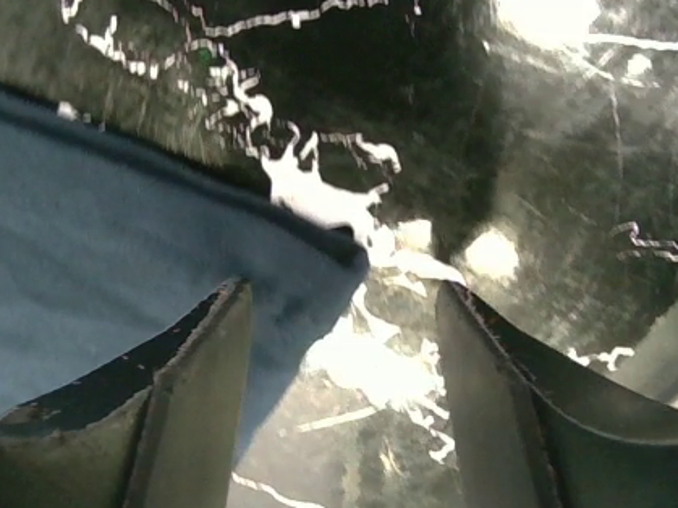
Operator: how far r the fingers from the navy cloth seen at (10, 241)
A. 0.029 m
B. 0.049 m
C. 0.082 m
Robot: C
